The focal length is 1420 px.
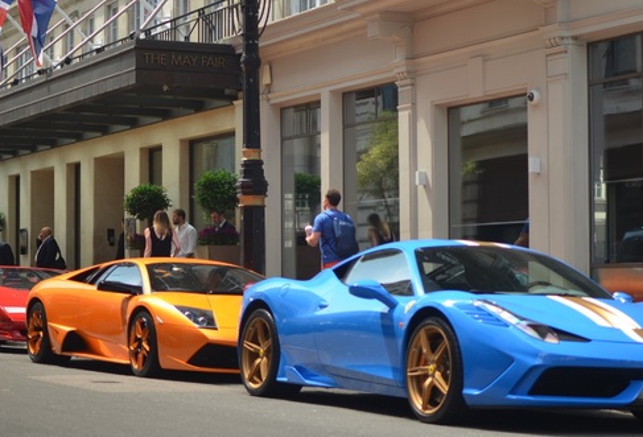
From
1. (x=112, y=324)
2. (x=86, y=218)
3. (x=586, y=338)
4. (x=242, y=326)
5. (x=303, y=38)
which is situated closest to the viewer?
(x=586, y=338)

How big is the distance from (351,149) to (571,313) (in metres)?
13.6

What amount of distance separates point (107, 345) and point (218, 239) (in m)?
8.30

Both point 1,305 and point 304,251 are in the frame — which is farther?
point 304,251

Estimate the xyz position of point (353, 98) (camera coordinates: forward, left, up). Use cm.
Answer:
(2264, -50, 191)

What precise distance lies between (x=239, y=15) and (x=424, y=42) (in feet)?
18.0

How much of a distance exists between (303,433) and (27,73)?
1172 inches

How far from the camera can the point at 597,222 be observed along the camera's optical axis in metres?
17.6

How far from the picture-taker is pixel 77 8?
110 feet

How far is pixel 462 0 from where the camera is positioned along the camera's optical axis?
753 inches

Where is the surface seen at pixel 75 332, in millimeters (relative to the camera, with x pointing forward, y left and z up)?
(15123, 2614, -1209)

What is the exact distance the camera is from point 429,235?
66.7 ft

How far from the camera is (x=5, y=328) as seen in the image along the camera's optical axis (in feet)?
59.2

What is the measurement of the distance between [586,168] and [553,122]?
2.34ft

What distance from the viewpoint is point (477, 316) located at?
30.1 ft

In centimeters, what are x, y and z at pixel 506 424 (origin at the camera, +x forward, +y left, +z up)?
(957, -124, -138)

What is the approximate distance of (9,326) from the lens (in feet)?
59.1

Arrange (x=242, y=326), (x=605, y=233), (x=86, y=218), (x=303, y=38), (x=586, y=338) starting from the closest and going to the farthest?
1. (x=586, y=338)
2. (x=242, y=326)
3. (x=605, y=233)
4. (x=303, y=38)
5. (x=86, y=218)

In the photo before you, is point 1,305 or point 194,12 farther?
point 194,12

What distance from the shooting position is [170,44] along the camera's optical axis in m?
23.6

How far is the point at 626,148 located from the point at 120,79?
9739 millimetres

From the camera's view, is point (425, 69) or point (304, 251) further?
point (304, 251)

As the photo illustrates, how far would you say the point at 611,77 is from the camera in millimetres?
17353
